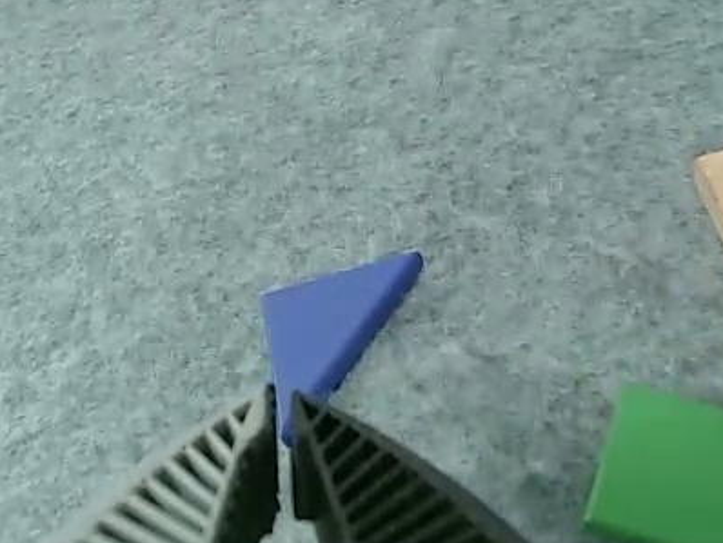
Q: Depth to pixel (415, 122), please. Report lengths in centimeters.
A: Depth: 27.0 centimeters.
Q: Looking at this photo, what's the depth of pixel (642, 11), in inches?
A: The depth is 10.8 inches.
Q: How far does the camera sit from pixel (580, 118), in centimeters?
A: I'd estimate 25.9 centimeters.
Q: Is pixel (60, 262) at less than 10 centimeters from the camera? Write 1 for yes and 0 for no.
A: 0
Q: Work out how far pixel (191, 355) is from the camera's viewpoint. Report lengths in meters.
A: I'd estimate 0.231 meters.
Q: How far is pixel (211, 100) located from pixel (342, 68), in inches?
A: Best guess: 1.9 inches.
